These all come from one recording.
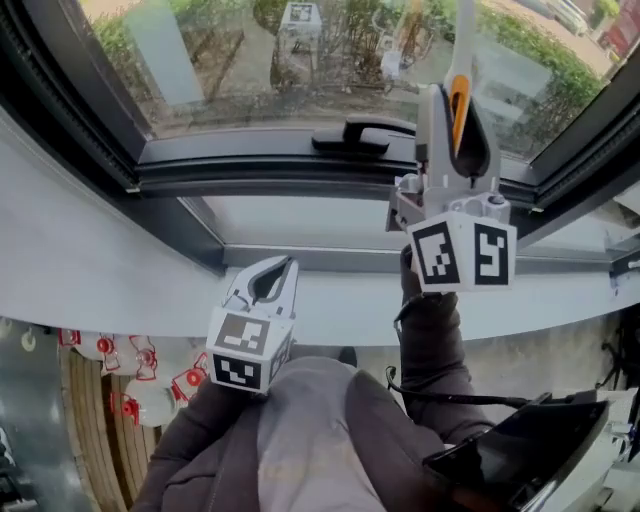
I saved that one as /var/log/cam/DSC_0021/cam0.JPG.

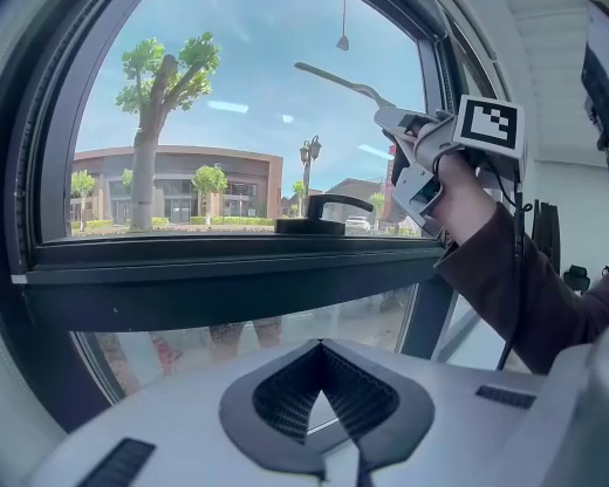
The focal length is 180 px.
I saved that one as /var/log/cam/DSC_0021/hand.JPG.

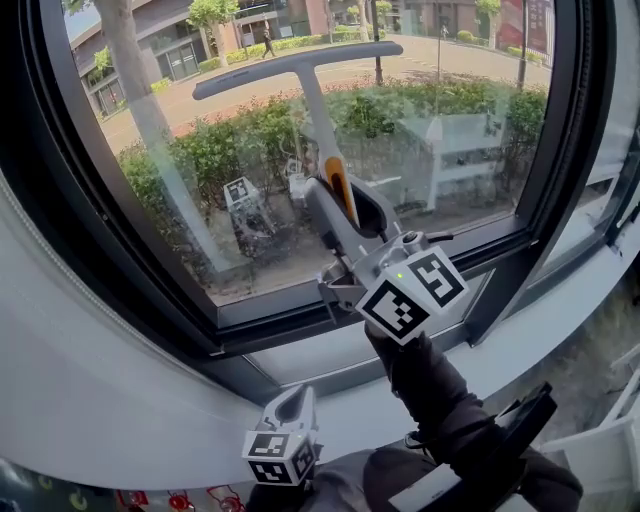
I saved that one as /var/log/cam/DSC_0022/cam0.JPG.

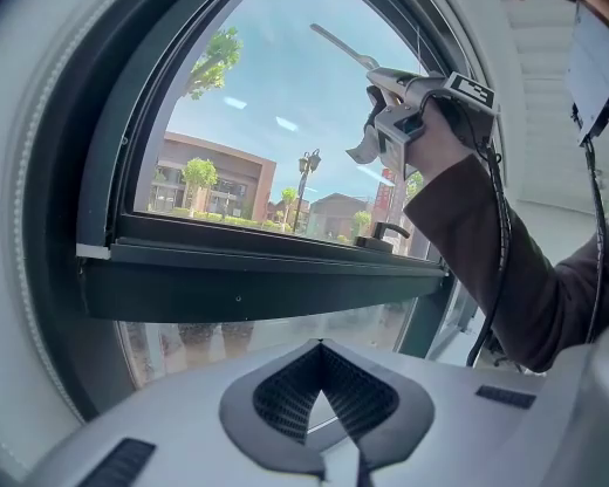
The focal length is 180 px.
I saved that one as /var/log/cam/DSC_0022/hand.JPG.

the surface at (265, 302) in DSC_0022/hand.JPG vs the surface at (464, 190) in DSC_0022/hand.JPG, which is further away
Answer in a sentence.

Of the surface at (265, 302) in DSC_0022/hand.JPG and the surface at (464, 190) in DSC_0022/hand.JPG, the one sitting further away is the surface at (265, 302) in DSC_0022/hand.JPG.

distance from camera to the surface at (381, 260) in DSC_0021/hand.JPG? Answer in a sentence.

The surface at (381, 260) in DSC_0021/hand.JPG appears at a camera distance of 0.295 m.

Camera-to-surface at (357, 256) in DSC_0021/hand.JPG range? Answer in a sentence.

The depth of the surface at (357, 256) in DSC_0021/hand.JPG is 0.269 m.

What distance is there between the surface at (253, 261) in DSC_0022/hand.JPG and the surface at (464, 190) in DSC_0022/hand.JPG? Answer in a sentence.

The vector from the surface at (253, 261) in DSC_0022/hand.JPG to the surface at (464, 190) in DSC_0022/hand.JPG has a length of 0.227 m.

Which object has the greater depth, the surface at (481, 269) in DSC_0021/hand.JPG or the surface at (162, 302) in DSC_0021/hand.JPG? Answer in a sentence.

Given the surface at (481, 269) in DSC_0021/hand.JPG and the surface at (162, 302) in DSC_0021/hand.JPG, the farther one from the lens is the surface at (162, 302) in DSC_0021/hand.JPG.

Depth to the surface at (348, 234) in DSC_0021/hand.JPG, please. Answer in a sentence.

The surface at (348, 234) in DSC_0021/hand.JPG appears at a camera distance of 0.304 m.

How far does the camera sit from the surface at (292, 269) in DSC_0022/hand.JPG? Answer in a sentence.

The z-distance from the camera to the surface at (292, 269) in DSC_0022/hand.JPG is 0.210 m.

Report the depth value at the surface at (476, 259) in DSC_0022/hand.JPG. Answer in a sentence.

The depth of the surface at (476, 259) in DSC_0022/hand.JPG is 0.131 m.

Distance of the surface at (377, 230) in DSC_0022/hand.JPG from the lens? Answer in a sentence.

Looking through the camera, the surface at (377, 230) in DSC_0022/hand.JPG is about 0.348 m away.

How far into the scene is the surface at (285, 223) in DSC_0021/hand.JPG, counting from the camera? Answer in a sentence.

The surface at (285, 223) in DSC_0021/hand.JPG appears at a camera distance of 0.254 m.

